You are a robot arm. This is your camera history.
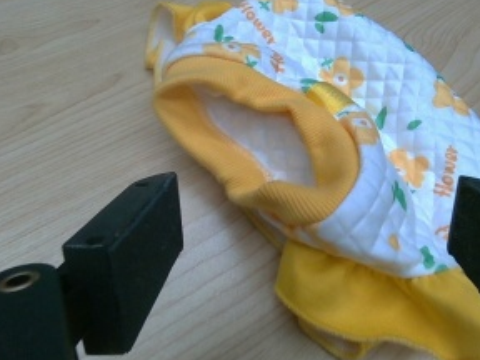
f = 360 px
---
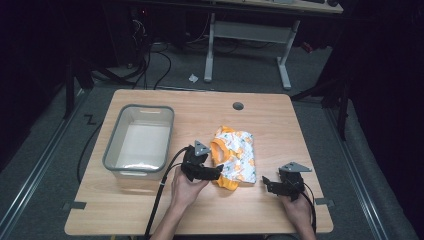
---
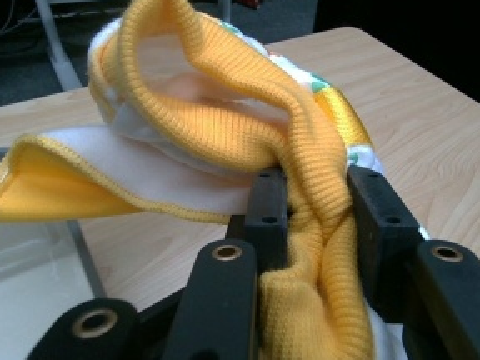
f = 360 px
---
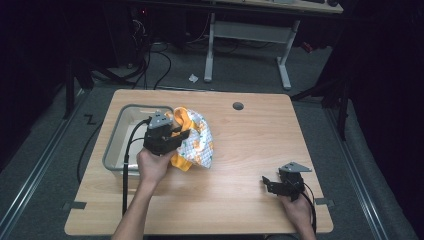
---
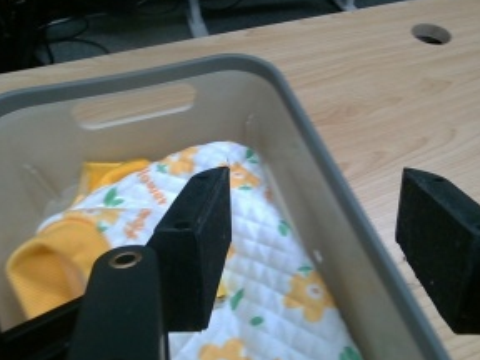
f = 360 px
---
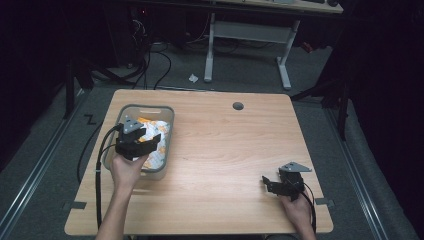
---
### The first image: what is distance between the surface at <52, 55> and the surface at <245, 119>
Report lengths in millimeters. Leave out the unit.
143

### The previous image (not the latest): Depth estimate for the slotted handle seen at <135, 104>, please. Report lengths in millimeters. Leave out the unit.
283

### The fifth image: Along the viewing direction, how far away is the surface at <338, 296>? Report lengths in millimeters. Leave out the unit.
207

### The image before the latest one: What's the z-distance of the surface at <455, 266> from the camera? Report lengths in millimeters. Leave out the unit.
71

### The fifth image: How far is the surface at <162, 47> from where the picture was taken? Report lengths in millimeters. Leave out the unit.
420

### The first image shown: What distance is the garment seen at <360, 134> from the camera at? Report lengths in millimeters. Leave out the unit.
153

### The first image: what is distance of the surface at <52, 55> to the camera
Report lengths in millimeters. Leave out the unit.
239

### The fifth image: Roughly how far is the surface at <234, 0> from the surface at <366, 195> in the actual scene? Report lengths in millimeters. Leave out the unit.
1756

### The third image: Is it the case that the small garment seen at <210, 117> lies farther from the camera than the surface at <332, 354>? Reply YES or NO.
YES

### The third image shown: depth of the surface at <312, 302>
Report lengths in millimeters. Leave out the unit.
74

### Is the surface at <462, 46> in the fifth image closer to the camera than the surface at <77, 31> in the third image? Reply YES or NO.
YES

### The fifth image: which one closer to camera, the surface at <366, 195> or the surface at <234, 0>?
surface at <366, 195>

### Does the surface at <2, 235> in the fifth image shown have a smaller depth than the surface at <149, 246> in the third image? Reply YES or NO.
YES

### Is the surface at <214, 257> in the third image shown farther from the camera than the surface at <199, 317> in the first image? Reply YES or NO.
NO

